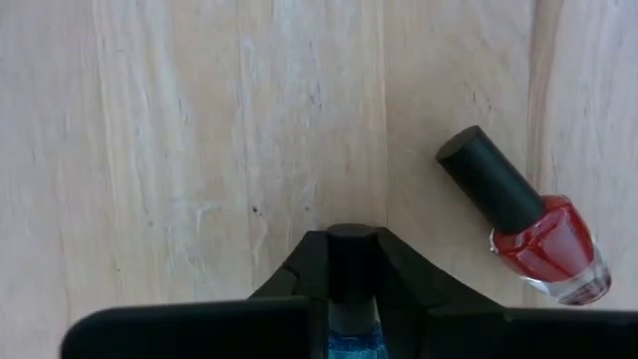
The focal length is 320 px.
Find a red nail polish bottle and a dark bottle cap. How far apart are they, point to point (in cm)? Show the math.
Red nail polish bottle: at (541, 242), depth: about 8.5 cm
Dark bottle cap: at (499, 190), depth: about 8.2 cm
Offset across the image: about 1.9 cm
Depth offset = 8.5 - 8.2 = 0.3 cm
Total distance = sqrt(offset across the image^2 + depth offset^2) = sqrt(1.9^2 + 0.3^2) = 1.9 cm
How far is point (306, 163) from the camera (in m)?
0.090
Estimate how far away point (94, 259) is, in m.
0.098
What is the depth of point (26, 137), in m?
0.091
